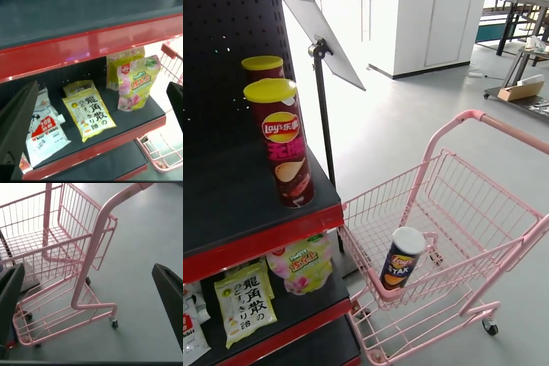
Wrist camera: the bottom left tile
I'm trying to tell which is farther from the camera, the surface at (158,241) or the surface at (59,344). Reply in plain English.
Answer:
Of the surface at (158,241) and the surface at (59,344), the camera is farther from the surface at (158,241).
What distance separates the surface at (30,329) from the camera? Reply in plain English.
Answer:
The surface at (30,329) is at a depth of 100.6 centimeters.
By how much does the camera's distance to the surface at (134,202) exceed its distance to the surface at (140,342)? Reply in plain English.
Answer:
The surface at (134,202) sits deeper in the scene than the surface at (140,342), by 118.7 centimeters.
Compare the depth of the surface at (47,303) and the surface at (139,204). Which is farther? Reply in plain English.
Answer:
Comparing the surface at (47,303) with the surface at (139,204), the object at greater depth is the surface at (139,204).
